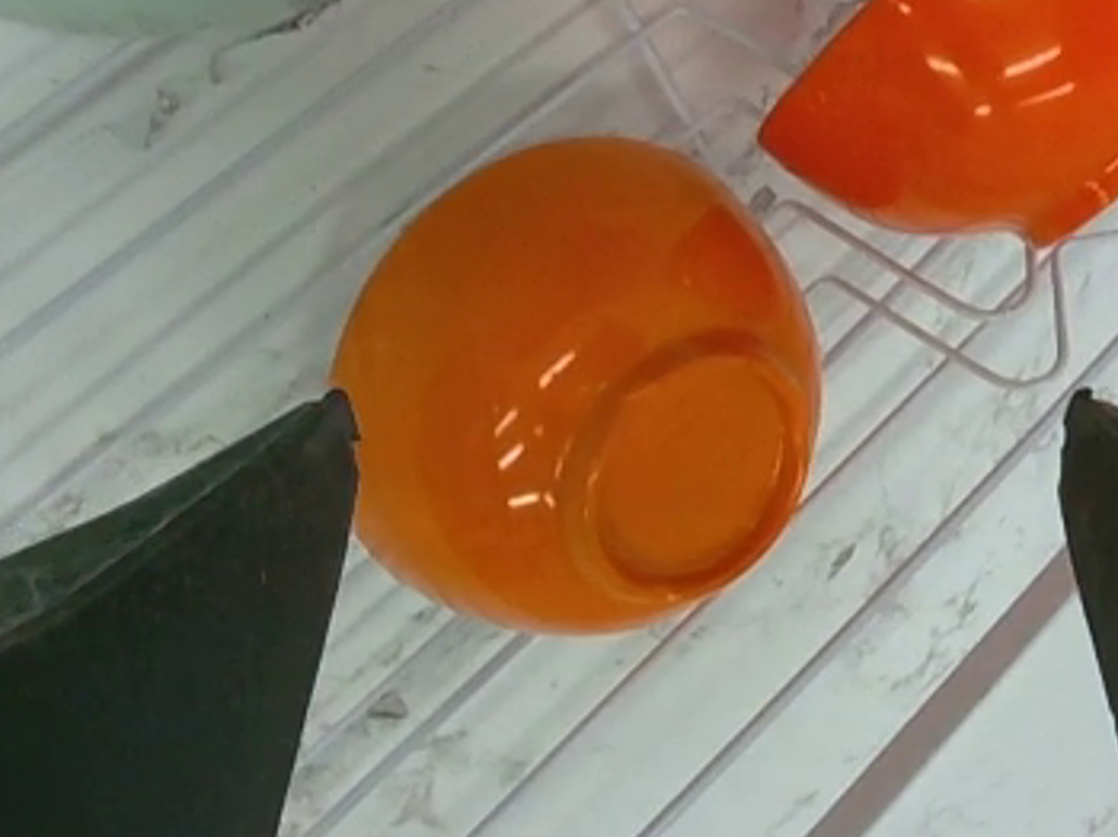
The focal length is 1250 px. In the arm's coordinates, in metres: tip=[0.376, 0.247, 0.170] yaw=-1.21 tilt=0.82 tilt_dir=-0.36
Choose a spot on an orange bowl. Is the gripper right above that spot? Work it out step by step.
Orange bowl: at (1026, 68)
Going straight down, the gripper lands at: (296, 196)
Gap right in the image ~ 0.102 m
Gap up in the image ~ 0.031 m
Image right, in the arm's axes = (cos(yaw), sin(yaw)) = (cos(-1.21), sin(-1.21)) = (0.353, -0.936)
Image up, in the arm's axes = (-sin(yaw), cos(yaw)) = (0.936, 0.353)
Move = gap right * image right + gap up * image up = 0.102 * (0.353, -0.936) + 0.031 * (0.936, 0.353) = (0.065, -0.085) m
Target = tip + move = (0.376, 0.247) + (0.065, -0.085) = (0.441, 0.162) m
Distance to move = sqrt(0.065**2 + (-0.085)**2) = 0.107 m
Lined up (within 0.02 m)? 0.107 >= 0.02, so no
